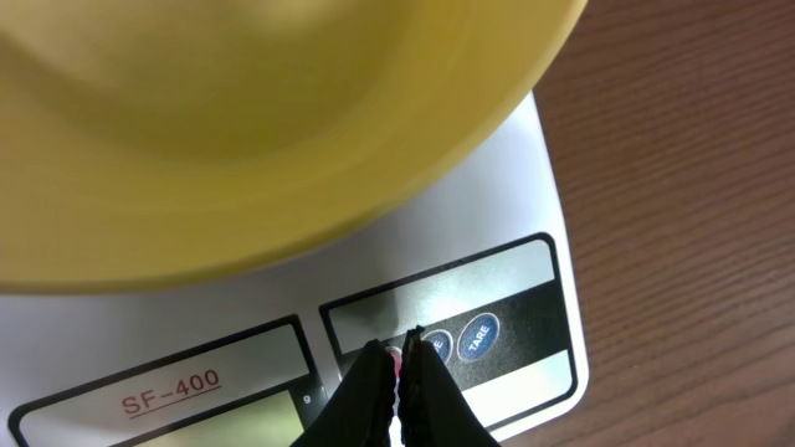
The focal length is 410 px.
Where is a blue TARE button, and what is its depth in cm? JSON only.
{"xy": [480, 335], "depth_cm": 11.5}
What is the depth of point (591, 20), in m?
0.138
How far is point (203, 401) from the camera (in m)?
0.100
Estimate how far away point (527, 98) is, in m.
0.111
